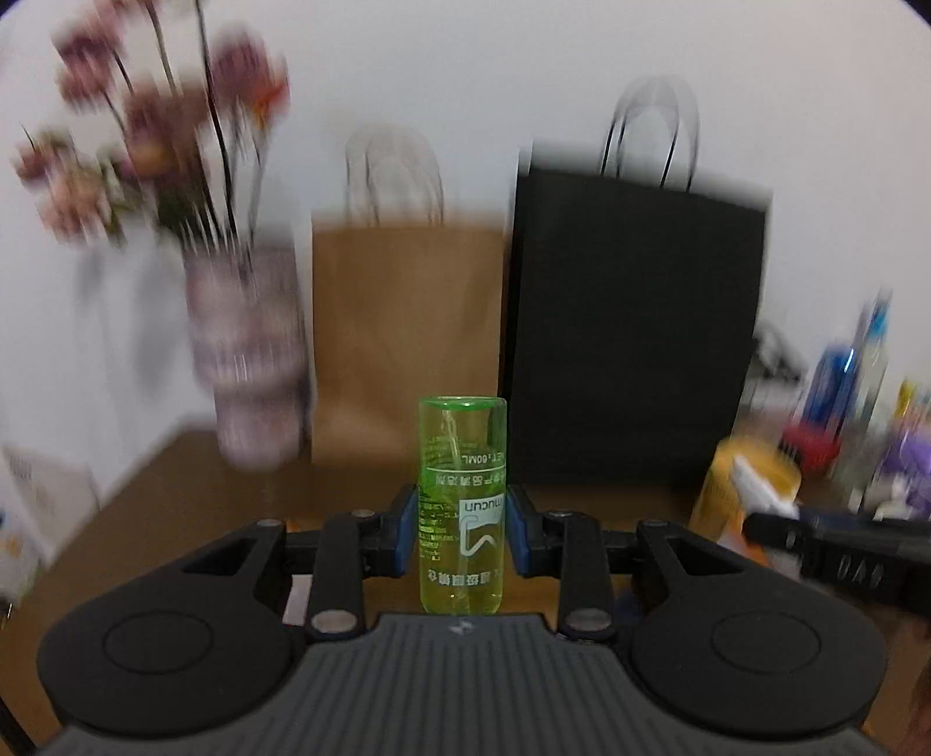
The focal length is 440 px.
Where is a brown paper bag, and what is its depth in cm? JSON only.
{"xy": [405, 300], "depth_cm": 42.5}
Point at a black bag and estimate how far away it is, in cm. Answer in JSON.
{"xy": [635, 284], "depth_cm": 36.7}
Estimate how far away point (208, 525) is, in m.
0.345
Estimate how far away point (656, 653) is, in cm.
4.9
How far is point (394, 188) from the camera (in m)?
0.434
